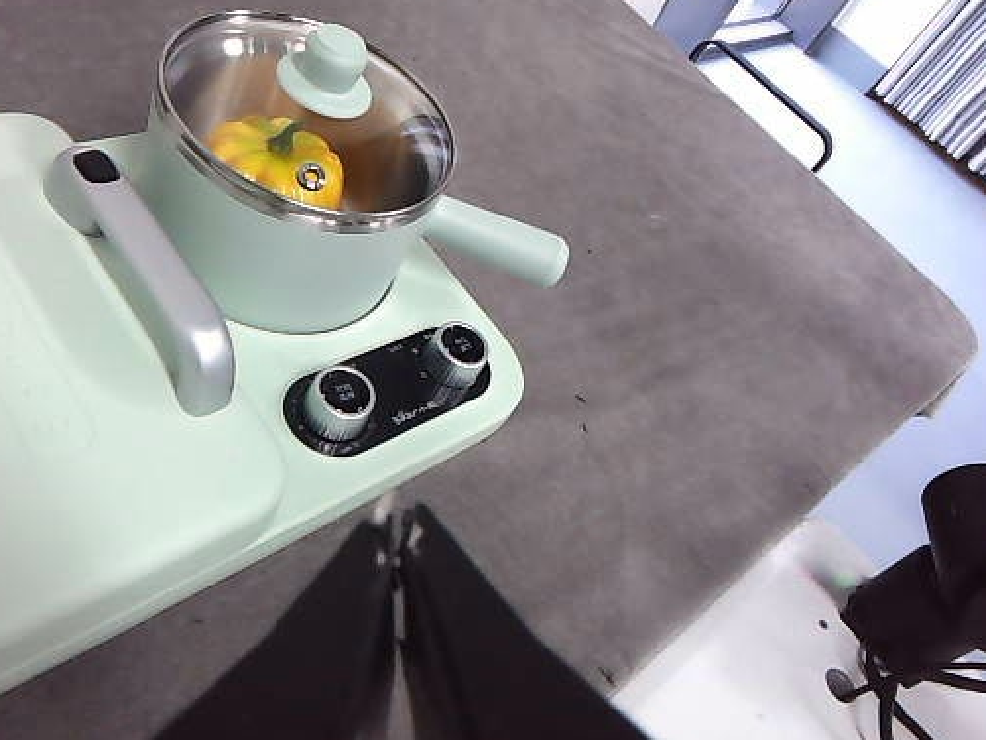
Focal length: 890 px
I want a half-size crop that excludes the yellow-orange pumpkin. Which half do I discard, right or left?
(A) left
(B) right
A
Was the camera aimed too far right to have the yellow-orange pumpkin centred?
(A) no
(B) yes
B
